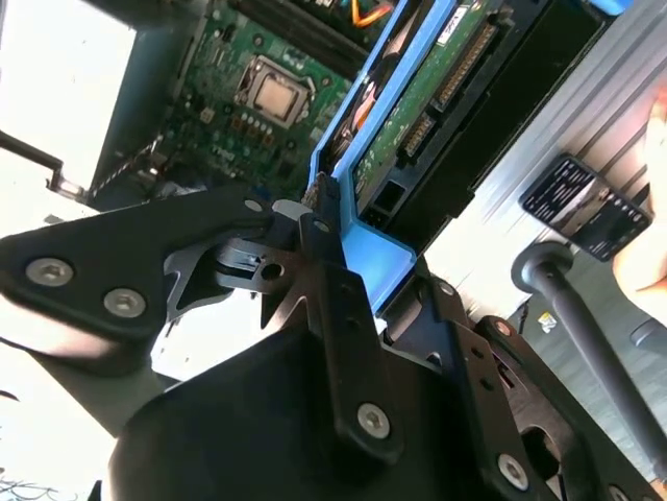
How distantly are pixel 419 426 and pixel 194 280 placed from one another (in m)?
0.061

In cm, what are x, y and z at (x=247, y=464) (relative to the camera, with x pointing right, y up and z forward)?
(-1.2, -3.0, 5.7)

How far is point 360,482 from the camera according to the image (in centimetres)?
6.2

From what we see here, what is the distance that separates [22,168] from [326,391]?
1.120ft

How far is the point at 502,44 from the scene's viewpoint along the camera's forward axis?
0.104 m

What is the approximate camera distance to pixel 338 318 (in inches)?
3.19

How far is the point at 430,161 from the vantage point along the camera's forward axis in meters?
0.120

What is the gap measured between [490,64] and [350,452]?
9.8cm

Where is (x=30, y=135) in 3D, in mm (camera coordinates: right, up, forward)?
(-223, 83, 301)

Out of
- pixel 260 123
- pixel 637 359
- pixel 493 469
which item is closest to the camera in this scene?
pixel 493 469

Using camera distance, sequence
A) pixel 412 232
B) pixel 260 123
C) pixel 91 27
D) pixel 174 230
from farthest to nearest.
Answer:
1. pixel 260 123
2. pixel 91 27
3. pixel 412 232
4. pixel 174 230

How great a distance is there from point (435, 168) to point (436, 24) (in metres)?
0.052

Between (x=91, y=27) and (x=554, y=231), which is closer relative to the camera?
(x=91, y=27)

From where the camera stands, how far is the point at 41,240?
0.069m

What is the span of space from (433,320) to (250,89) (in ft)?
1.220

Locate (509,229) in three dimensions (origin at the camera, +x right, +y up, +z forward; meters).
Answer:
(0.224, 0.024, 0.521)

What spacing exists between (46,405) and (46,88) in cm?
30.3

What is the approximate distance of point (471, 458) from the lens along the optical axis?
0.069m

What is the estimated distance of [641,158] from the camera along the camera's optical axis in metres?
0.472

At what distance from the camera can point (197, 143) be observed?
1.470 feet

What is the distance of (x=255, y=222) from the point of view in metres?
0.104

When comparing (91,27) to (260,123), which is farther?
(260,123)

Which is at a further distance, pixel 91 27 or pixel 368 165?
pixel 91 27
